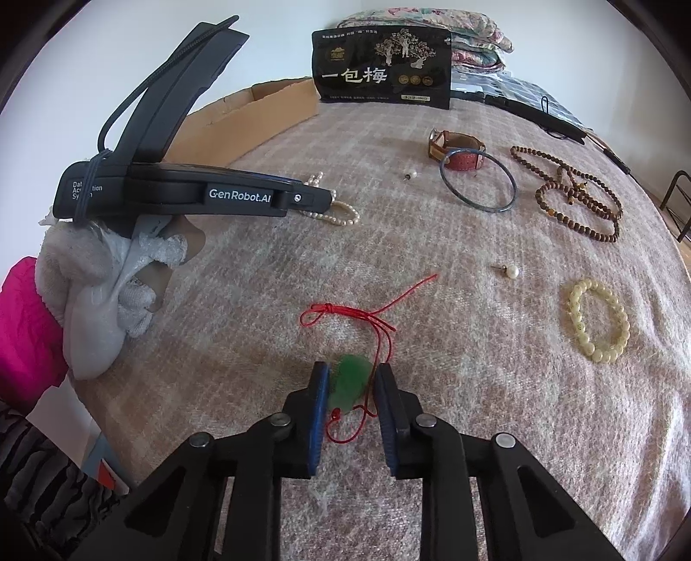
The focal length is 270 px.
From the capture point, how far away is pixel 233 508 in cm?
4.1

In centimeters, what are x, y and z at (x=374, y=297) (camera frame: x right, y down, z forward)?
(1.5, -0.1, 14.3)

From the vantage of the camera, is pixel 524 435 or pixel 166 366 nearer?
pixel 524 435

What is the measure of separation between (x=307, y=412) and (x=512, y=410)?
0.308 feet

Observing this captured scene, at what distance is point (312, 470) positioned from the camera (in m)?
0.064

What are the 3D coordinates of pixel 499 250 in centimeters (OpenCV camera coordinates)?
(10.0, -3.3, 15.3)

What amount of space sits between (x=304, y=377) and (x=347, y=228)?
0.101 meters

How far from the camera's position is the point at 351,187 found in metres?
0.202

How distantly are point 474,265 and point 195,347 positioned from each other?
17.4cm

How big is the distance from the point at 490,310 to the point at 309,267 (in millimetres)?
108

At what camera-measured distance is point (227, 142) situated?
0.792 ft

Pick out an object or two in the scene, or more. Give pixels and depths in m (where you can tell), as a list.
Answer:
- watch (452, 143)
- blanket (432, 389): 0.113 m
- dark bangle (477, 179)
- pale yellow bead bracelet (598, 319)
- green pendant (348, 384): 0.117 m

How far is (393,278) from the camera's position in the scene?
149 mm

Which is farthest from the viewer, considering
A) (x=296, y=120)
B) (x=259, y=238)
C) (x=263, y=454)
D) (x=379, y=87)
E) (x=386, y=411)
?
(x=379, y=87)

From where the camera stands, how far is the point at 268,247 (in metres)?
0.174

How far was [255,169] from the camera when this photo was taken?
0.805ft

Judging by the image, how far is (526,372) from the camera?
0.108 m

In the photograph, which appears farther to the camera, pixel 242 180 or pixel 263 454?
pixel 242 180
